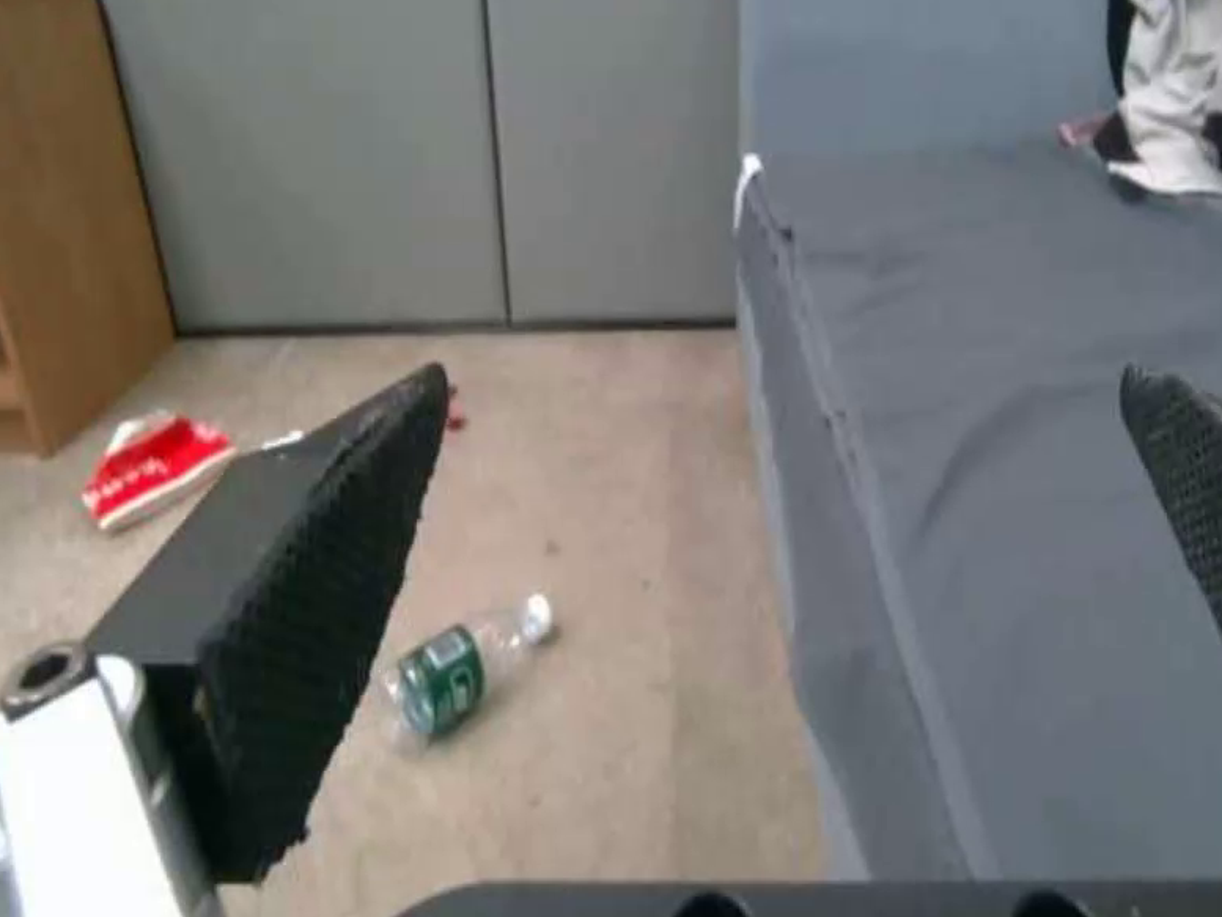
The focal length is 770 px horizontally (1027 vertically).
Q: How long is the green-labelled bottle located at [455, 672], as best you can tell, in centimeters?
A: approximately 16.8 centimeters
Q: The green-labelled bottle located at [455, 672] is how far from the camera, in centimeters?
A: approximately 69.3 centimeters
